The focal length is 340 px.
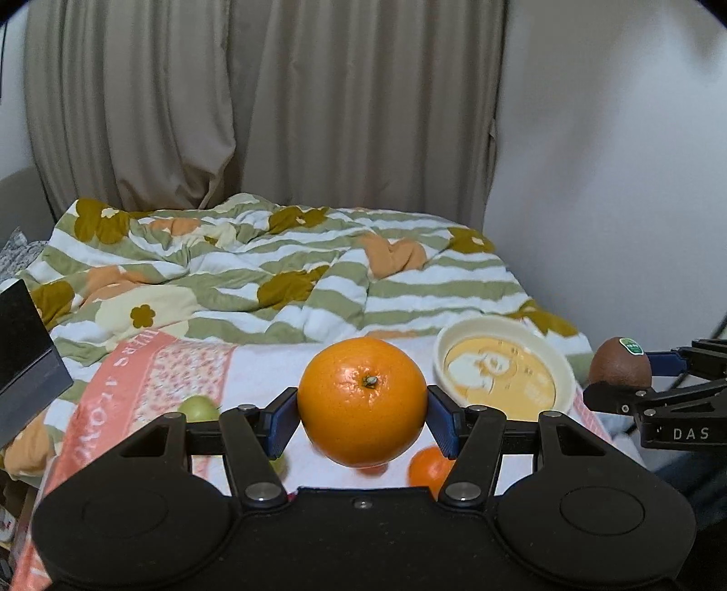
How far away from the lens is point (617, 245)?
0.72 metres

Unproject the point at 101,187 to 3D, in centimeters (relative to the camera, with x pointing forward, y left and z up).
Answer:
(109.7, 117.4, 57.7)

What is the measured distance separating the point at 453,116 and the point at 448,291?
2.881ft

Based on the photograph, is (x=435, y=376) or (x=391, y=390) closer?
(x=391, y=390)

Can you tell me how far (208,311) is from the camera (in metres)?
0.76

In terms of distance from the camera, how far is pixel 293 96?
3.749ft

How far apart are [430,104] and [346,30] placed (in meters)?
0.48

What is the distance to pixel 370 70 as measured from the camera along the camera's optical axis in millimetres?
1077

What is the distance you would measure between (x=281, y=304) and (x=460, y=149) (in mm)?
1100

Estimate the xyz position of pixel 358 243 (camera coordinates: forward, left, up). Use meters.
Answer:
(0.997, 0.015, 0.219)

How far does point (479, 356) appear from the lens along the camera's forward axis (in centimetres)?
44.7

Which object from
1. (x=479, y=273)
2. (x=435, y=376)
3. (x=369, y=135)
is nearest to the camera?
(x=435, y=376)

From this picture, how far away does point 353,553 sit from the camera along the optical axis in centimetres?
4.6

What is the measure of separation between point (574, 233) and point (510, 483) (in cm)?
88.9

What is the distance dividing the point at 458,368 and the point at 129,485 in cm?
41.3

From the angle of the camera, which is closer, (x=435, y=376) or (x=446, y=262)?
(x=435, y=376)

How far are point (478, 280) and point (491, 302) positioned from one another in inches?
3.80

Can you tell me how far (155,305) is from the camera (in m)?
0.72

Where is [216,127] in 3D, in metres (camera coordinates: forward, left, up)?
(1.058, 0.560, 0.723)

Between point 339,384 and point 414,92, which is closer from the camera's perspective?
point 339,384

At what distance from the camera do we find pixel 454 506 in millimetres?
58

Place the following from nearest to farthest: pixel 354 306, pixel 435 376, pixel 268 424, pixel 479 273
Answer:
pixel 268 424 < pixel 435 376 < pixel 354 306 < pixel 479 273

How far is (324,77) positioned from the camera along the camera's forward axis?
109.5cm
